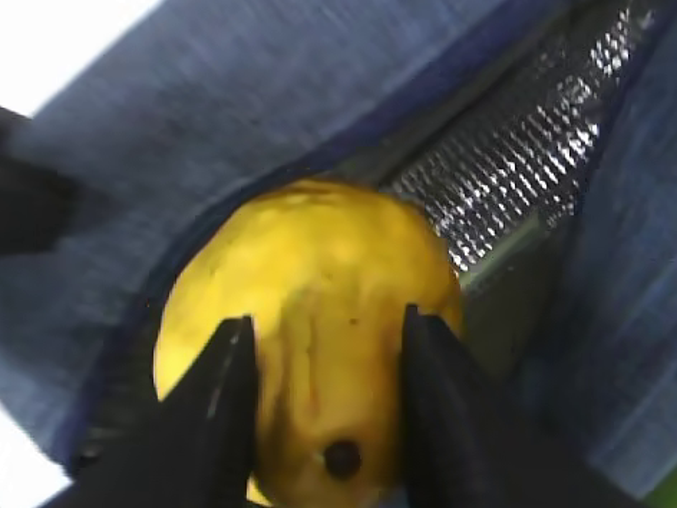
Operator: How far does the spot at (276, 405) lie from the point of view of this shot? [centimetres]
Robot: 12 cm.
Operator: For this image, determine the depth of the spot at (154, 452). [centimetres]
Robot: 8 cm.
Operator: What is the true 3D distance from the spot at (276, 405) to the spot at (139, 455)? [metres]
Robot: 0.04 m.
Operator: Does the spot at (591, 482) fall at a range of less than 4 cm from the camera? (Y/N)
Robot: N.
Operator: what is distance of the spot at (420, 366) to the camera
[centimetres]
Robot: 10 cm.
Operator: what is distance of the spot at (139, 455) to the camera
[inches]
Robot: 3 in.
